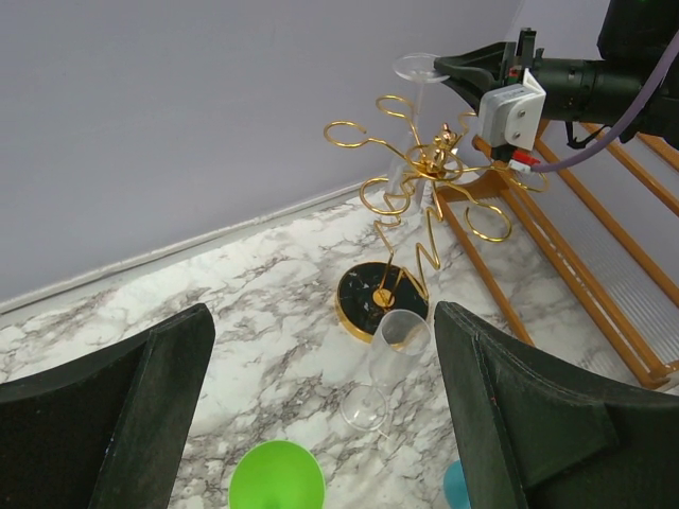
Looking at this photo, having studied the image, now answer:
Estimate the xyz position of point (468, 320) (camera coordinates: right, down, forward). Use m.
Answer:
(0.036, 0.018, 0.120)

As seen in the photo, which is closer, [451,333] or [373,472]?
[451,333]

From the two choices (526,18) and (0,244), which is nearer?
(0,244)

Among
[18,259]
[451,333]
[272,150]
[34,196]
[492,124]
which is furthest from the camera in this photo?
[272,150]

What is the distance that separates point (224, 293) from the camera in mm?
663

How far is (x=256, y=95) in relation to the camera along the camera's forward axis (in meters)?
0.602

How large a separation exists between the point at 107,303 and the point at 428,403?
1.629 ft

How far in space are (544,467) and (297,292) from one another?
62.6 centimetres

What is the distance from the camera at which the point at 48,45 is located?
1.373ft

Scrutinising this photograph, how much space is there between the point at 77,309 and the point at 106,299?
1.54 inches

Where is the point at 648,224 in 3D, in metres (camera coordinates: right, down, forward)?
(0.480, -0.056, 0.647)

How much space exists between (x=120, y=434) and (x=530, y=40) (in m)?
0.460

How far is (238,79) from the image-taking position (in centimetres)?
56.8

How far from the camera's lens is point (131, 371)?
0.091 meters

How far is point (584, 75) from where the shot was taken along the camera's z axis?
1.223 feet

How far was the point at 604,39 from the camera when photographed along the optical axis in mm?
356

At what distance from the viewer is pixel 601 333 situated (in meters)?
0.733
